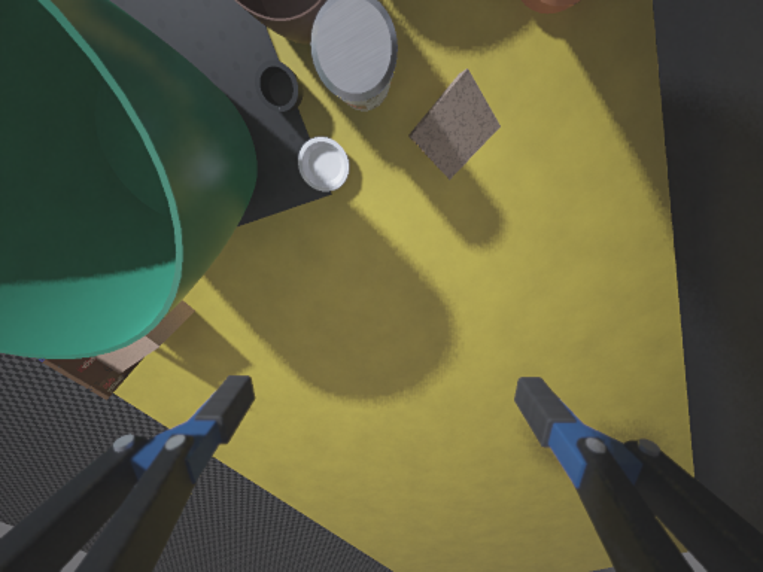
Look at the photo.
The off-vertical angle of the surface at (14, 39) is 11 deg.
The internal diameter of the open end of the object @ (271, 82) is 0.031 m.
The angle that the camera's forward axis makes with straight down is 29 deg.
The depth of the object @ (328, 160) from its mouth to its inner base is 0.010 m.
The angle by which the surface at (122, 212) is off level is 76 deg.
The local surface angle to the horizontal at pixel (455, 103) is 24 deg.
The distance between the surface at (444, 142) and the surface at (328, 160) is 0.129 m.
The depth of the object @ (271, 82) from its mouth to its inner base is 0.022 m.
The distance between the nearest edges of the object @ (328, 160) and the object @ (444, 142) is 0.070 m.
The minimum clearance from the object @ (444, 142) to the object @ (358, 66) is 0.042 m.
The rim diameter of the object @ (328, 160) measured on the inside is 0.047 m.
